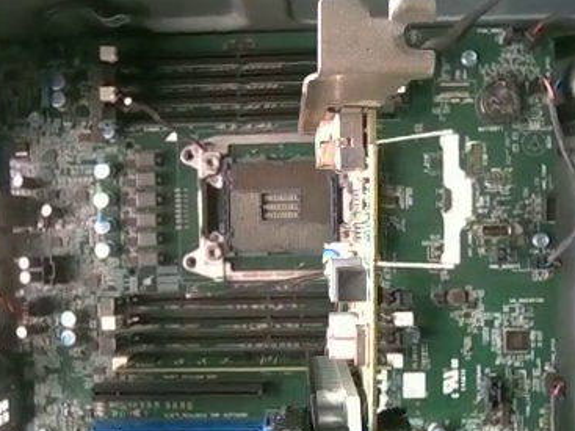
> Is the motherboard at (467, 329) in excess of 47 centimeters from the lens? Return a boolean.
false
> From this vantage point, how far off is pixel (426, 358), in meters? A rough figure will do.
0.32 meters from the camera.
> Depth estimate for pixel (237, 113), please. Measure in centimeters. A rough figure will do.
That's 33 centimeters.
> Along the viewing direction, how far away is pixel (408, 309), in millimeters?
Looks like 312 millimeters.
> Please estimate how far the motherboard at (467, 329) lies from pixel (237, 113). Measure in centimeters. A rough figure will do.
Roughly 16 centimeters.
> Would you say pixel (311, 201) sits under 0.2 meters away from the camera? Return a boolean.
false
